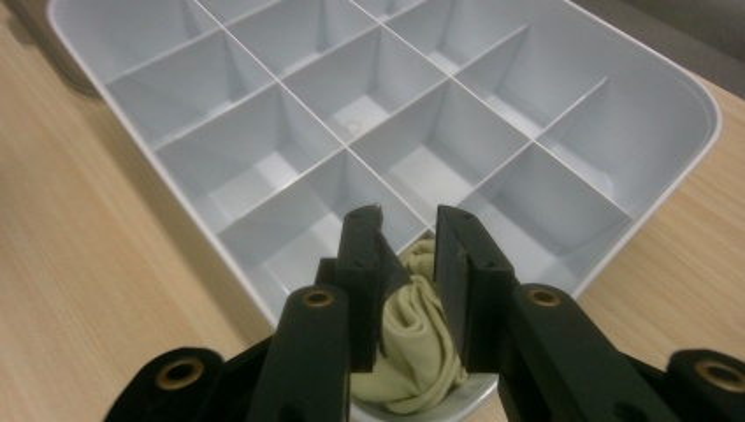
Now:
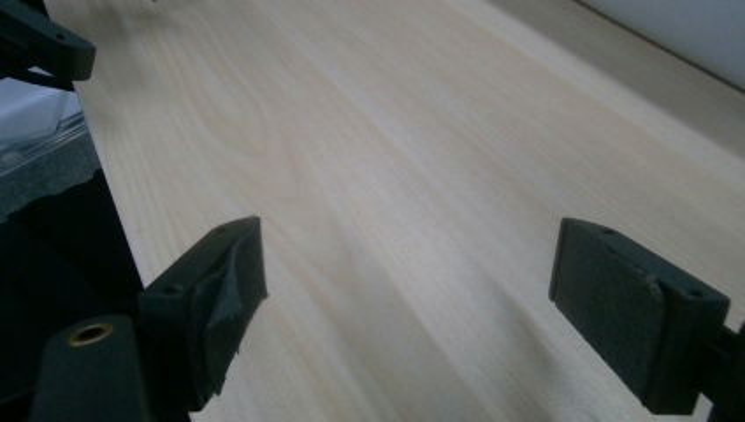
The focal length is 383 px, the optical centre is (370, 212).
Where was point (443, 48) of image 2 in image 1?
[138, 326]
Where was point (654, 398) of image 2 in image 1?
on the gripper
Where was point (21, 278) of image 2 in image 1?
out of view
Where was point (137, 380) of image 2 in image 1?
on the gripper
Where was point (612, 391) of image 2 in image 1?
out of view
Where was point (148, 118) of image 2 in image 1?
out of view
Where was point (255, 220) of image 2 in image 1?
on the gripper
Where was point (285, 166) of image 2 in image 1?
out of view
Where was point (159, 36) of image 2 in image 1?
out of view
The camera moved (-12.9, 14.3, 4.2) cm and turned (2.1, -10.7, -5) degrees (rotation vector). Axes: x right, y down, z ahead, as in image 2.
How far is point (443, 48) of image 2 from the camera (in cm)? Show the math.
Same point in image 1: (138, 326)
Lens distortion: small
With the camera's turn undone = (138, 326) rotated by (-2.1, 10.7, 5) degrees = (216, 314)
Shift in y = 314 − 48 = 266 px
Pixels from centre = 314 − 212 = 102 px
Depth = (focal length × move down − pixels from centre × move ahead) ÷ shift = (383 × 14.3 − 102 × 4.2) ÷ 266 = (5476.9 − 428.4) ÷ 266 = 5048.5 ÷ 266 = 19.0 cm
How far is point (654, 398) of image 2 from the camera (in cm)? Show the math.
Same point in image 1: it moves with the camera, so can't triangulate
Depth by eye ≈ 6.7 cm
